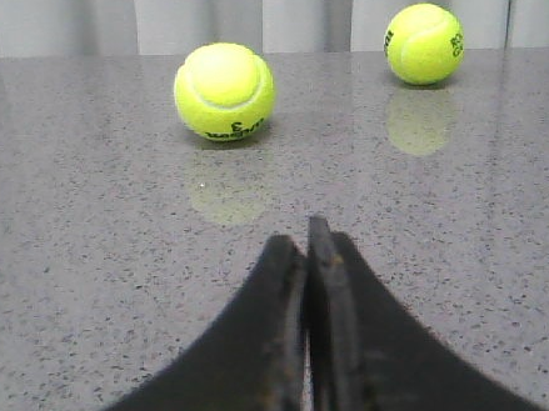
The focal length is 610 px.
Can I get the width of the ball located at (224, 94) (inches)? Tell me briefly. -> For the ball located at (224, 94), the width is 2.7in.
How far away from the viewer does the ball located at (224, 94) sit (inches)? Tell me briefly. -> In this image, the depth of the ball located at (224, 94) is roughly 15.8in.
